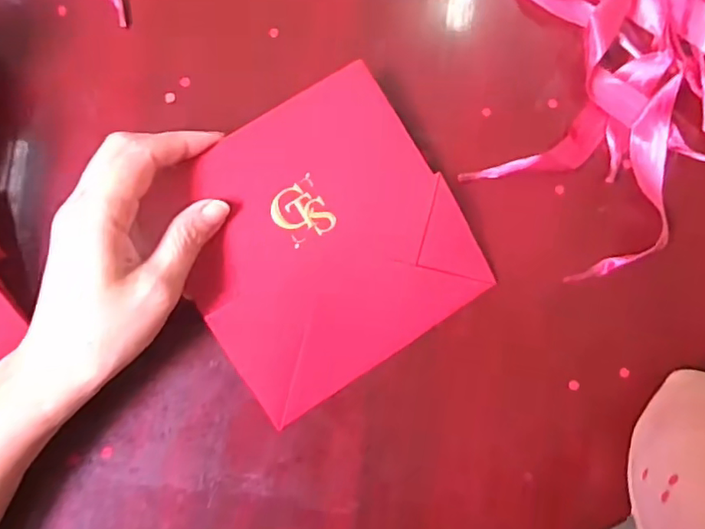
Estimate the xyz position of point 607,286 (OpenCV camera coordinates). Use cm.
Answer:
(14.3, 1.2, 33.6)

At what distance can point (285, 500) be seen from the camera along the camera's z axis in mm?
304

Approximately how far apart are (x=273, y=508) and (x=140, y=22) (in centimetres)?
27.1

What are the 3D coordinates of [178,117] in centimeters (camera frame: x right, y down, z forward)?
(-9.5, -8.0, 32.8)

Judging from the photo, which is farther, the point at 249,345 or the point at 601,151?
the point at 601,151

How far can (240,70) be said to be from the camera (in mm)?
338

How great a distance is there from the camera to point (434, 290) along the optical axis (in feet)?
1.045

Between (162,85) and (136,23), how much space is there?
3.9 cm

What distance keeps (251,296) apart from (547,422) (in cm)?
17.4

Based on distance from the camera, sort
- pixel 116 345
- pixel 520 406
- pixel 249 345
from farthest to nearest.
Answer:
pixel 520 406
pixel 249 345
pixel 116 345

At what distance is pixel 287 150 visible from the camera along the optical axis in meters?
0.307

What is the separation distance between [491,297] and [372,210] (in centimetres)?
8.2

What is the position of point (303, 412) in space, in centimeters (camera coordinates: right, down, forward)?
(-2.5, 7.6, 30.9)

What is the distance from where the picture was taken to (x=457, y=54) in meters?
0.349

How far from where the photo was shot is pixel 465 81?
1.141 feet

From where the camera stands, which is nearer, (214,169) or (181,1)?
(214,169)

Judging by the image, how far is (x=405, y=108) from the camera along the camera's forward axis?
1.119ft

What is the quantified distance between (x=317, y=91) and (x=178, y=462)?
202 mm

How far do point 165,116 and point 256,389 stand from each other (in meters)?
0.155

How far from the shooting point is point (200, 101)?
33.4 cm

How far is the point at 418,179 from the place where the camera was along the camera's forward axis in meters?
0.309

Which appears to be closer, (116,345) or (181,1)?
(116,345)

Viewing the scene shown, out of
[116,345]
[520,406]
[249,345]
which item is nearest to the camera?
[116,345]
